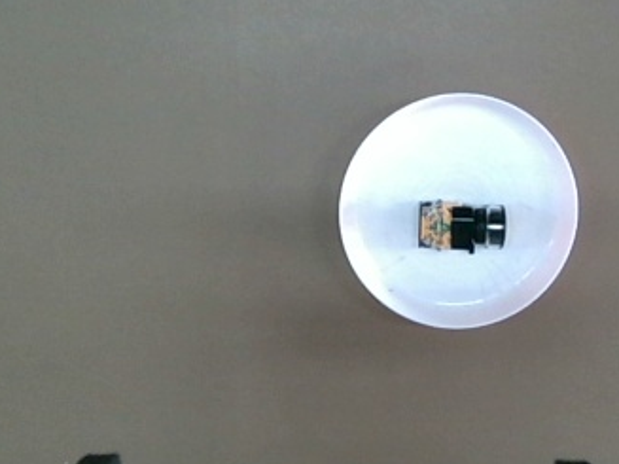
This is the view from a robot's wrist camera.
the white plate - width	184 mm
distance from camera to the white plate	570 mm
